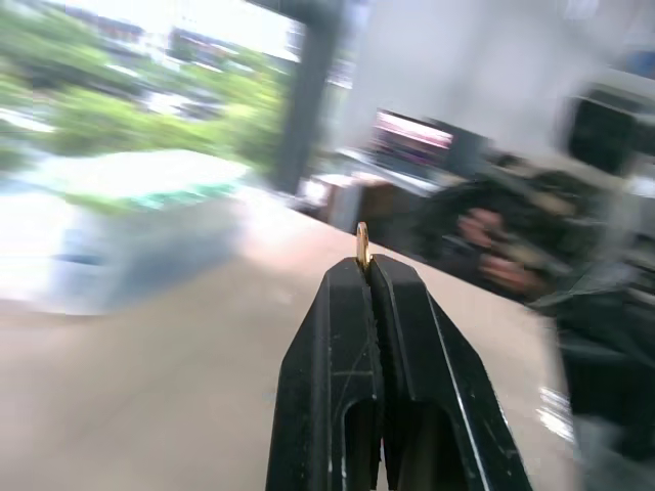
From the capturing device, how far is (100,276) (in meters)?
0.44

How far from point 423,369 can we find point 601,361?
2.716 feet

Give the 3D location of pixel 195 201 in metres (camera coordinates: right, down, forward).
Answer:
(-0.167, -0.059, 0.512)

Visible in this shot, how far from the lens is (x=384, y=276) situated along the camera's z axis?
80mm

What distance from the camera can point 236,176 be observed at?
576mm

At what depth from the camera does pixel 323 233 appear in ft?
2.64

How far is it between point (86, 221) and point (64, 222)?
22mm

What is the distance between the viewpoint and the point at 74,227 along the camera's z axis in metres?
0.42

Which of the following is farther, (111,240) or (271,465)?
(111,240)

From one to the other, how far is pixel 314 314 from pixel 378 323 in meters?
0.01

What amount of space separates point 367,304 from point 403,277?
11 millimetres

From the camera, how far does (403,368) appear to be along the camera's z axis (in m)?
0.06

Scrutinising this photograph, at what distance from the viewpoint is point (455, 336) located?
0.07 meters

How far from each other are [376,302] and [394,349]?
0.046 ft

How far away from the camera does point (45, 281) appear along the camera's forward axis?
421 mm

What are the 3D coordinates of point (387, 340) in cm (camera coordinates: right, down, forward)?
(1.0, 1.6, 6.8)

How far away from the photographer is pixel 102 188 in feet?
1.40

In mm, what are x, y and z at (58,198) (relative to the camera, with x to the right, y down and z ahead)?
(-291, -53, 432)
